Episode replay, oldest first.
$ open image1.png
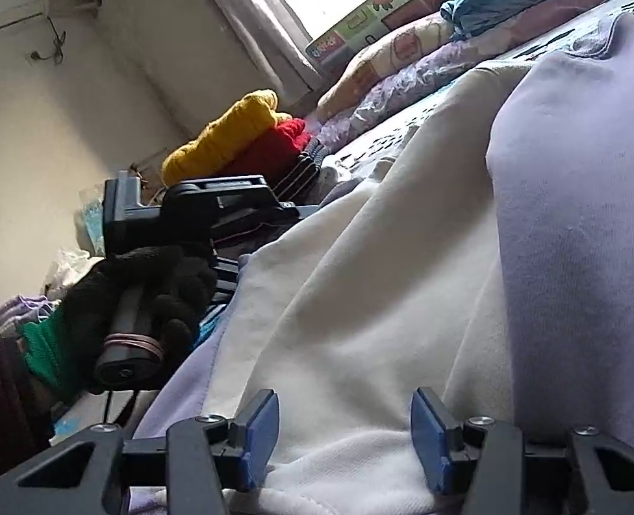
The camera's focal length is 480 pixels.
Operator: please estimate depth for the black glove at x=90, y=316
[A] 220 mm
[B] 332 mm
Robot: B
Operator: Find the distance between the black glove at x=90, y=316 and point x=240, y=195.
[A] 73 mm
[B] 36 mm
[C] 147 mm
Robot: C
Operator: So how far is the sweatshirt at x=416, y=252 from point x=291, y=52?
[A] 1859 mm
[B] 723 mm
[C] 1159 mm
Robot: A
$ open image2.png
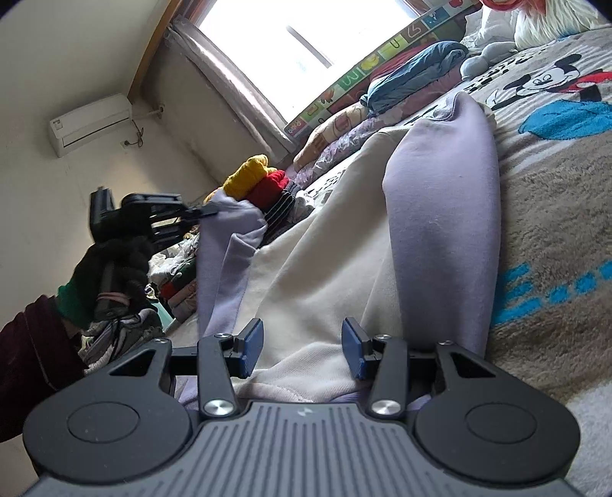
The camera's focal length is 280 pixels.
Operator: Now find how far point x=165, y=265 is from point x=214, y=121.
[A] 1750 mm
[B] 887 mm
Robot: A
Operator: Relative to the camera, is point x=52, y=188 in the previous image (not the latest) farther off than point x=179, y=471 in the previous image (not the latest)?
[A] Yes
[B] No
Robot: A
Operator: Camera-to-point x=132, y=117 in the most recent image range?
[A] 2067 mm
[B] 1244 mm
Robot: A
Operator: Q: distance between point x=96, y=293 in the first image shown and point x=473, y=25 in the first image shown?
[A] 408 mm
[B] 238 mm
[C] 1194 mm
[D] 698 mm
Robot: C
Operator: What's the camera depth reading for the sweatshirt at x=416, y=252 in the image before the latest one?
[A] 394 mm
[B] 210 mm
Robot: B
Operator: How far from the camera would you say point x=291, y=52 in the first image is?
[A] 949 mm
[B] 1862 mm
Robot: B
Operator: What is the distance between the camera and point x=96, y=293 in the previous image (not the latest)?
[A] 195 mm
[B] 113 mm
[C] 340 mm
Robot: C
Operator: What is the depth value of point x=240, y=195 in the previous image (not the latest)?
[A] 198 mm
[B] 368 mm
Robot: B
